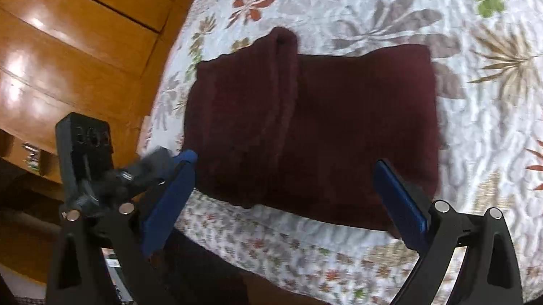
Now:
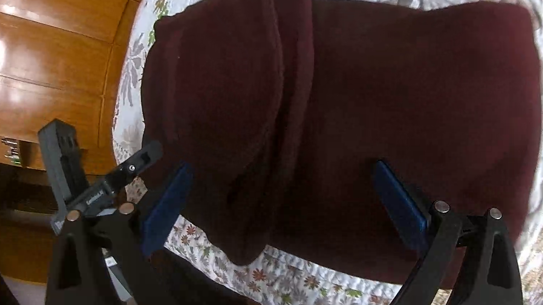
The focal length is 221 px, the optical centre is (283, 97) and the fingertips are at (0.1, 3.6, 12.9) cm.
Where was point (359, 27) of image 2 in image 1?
[325, 73]
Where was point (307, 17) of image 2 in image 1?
[294, 69]
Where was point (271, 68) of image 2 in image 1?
[269, 104]
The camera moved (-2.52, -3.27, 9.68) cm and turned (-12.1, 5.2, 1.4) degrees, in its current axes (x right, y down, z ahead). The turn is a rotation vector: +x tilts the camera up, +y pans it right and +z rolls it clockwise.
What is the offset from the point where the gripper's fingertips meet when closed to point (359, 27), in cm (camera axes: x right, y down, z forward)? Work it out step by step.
Match in image 1: (325, 73)
Lens distortion: too large to triangulate
Depth by eye ≈ 13.1 cm
Right of the camera ≈ 4.9 cm
Down from the camera ≈ -4.5 cm
Offset = (right, down, depth) - fingertips = (4.9, -4.5, 13.1) - (0.1, 3.6, 12.9) = (4.8, -8.1, 0.2) cm
Between the fingers? no
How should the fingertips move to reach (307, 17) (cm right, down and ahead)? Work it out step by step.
Match in image 1: (294, 69)
Lens distortion: small
With the camera's turn undone = (294, 69) rotated by (12.1, -5.2, -1.4) degrees = (273, 19)
Shift in x = 273 - 307 = -34 px
Pixels from centre = 273 - 283 = -10 px
Depth = (focal length · move right - pixels from centre · move ahead) / shift = (221 · (-2.52) - (-10) · 9.68) / (-34) = (-556.92 - (-96.8)) / (-34) = -460.12 / (-34) = 13.5 cm
Right of the camera ≈ 1.5 cm
Down from the camera ≈ -5.2 cm
Offset = (right, down, depth) - fingertips = (1.5, -5.2, 13.5) - (0.1, 3.6, 12.9) = (1.4, -8.8, 0.6) cm
Between the fingers? no
